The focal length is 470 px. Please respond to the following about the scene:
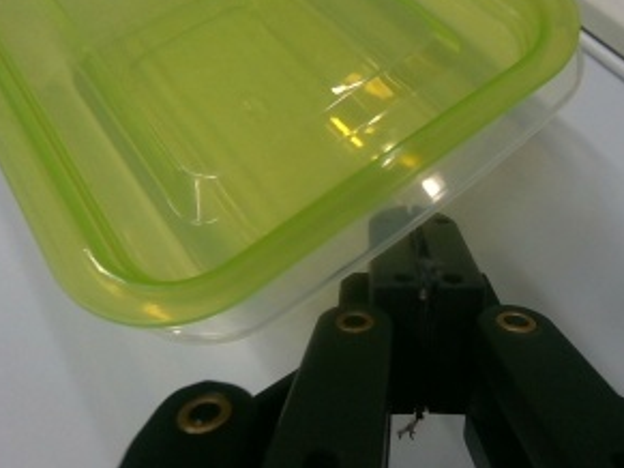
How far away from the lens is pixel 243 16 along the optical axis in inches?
6.95

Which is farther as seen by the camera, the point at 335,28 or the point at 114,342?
the point at 335,28

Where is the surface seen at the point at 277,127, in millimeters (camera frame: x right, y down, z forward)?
(-10, -34, 149)

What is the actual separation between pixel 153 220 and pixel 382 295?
0.269ft

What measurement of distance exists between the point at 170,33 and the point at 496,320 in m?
0.161

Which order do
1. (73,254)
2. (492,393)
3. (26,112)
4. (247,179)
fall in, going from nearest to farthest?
(492,393) < (73,254) < (247,179) < (26,112)

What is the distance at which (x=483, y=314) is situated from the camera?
0.072 metres

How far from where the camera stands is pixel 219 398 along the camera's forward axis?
6.3 cm

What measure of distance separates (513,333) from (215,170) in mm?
102

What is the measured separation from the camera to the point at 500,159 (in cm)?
12.3

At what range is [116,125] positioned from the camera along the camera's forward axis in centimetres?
16.1

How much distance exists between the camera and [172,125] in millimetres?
158

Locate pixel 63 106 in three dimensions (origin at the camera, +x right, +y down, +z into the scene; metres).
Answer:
(-0.085, -0.044, 0.170)

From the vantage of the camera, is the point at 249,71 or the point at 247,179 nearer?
the point at 247,179

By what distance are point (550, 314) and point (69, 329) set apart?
0.411 ft

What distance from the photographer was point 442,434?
0.090 meters

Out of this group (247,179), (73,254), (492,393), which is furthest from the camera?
(247,179)

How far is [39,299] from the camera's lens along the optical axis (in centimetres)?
13.5

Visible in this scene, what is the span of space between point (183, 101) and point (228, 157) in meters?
0.034

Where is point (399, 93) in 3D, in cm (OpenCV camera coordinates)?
(2.9, -4.6, 14.8)

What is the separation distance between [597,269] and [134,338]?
0.397 feet

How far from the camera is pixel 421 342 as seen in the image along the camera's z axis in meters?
0.076
